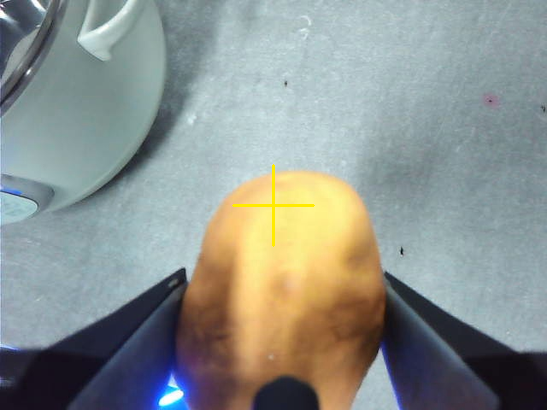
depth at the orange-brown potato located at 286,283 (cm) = 9.0
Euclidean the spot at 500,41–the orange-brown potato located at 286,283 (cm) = 30.3
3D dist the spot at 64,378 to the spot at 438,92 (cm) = 30.7
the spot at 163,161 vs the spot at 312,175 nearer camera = spot at 312,175
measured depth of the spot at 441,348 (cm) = 8.5
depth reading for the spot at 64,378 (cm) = 6.5
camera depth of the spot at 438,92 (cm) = 30.0
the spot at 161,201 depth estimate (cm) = 32.7
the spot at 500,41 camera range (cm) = 29.8
